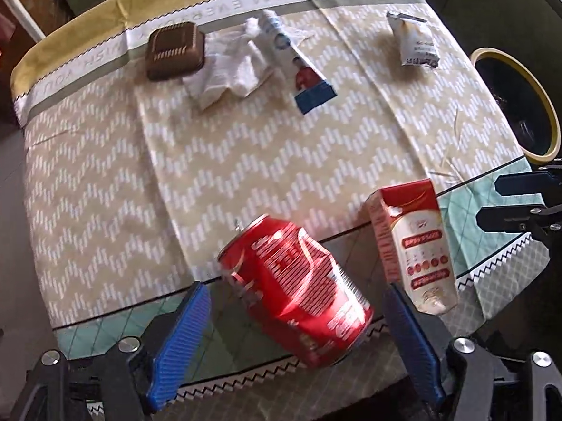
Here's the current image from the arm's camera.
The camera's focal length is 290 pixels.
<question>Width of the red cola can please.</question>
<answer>approximately 0.071 metres</answer>
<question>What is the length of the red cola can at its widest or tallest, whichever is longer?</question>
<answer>approximately 0.105 metres</answer>
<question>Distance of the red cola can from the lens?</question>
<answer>approximately 0.190 metres</answer>
